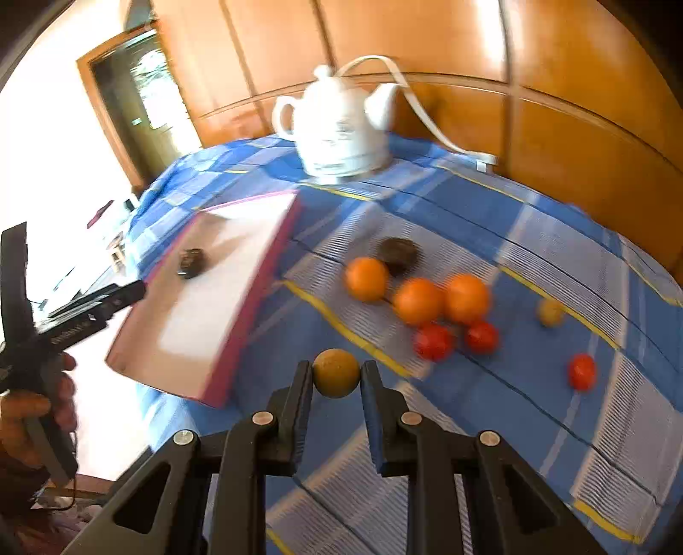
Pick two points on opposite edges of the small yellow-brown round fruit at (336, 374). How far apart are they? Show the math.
Physical span ≈ 2.2 cm
Edge pixels: (336, 349), (336, 398)
Apparent span = 398 - 349 = 49 px
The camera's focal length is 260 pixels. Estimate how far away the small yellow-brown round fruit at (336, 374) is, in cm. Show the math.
Distance from the camera = focal length · physical span / apparent span = 260 · 2.2 / 49 = 11.7 cm
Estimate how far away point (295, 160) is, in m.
0.482
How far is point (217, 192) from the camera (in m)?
0.447
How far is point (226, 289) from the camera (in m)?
0.282
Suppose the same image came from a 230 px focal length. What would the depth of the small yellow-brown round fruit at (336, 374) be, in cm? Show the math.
Distance from the camera = focal length · physical span / apparent span = 230 · 2.2 / 49 = 10.3 cm
